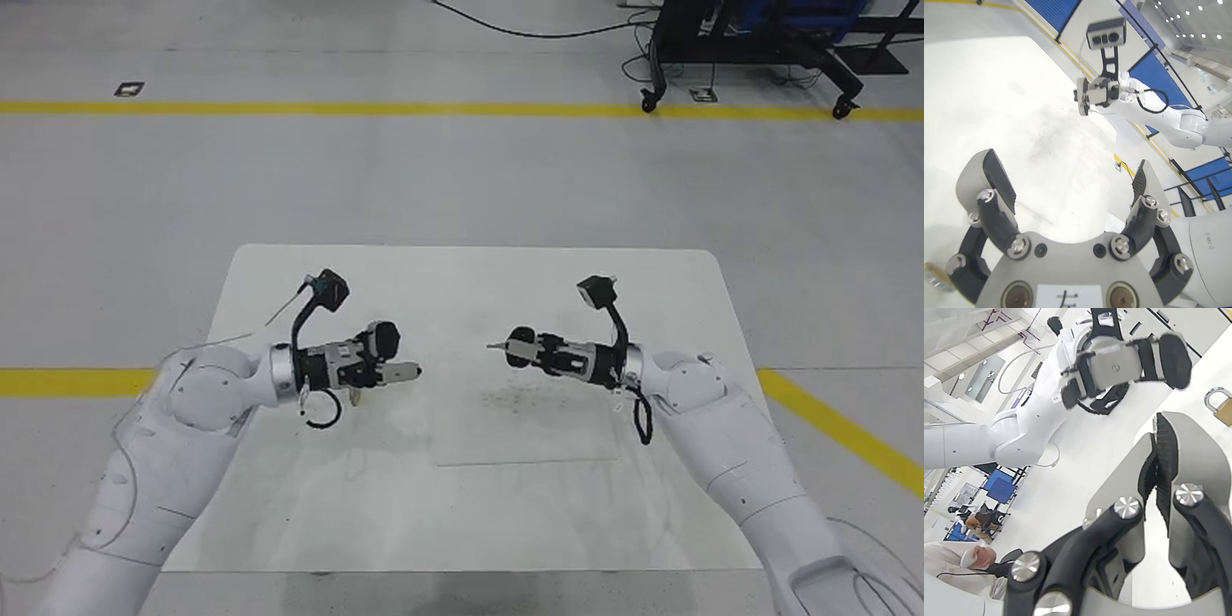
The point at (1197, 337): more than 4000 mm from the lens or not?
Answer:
No
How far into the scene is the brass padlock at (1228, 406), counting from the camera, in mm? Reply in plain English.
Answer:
Depth: 337 mm.
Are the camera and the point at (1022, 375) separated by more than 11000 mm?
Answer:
No
